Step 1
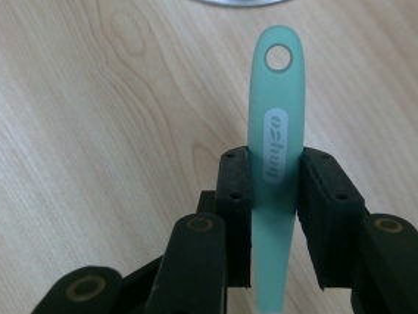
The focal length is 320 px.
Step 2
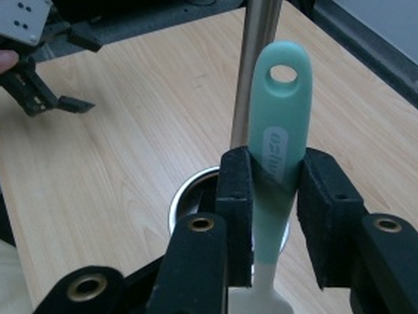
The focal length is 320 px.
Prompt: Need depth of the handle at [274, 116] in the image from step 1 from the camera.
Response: 8.9 centimetres.

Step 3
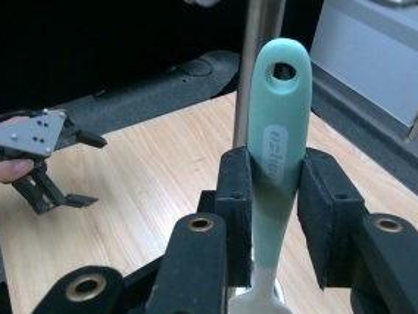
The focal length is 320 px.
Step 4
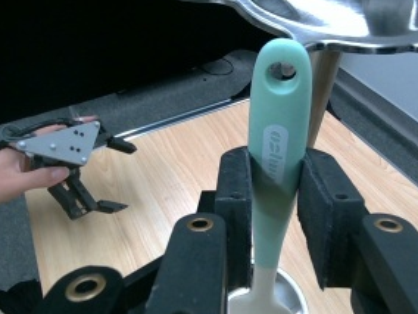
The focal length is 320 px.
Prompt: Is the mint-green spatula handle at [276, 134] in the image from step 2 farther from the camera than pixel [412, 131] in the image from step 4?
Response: No.

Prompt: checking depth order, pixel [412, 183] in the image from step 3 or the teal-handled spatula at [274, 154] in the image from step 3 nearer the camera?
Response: The teal-handled spatula at [274, 154] in the image from step 3.

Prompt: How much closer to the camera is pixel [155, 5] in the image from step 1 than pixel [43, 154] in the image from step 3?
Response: 21.7 centimetres.

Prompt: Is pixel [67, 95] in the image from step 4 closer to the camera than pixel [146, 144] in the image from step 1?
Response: No.

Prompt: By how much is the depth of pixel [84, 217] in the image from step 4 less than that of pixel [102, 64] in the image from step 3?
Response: 107.2 centimetres.

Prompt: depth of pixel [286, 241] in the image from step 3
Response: 46.7 centimetres.

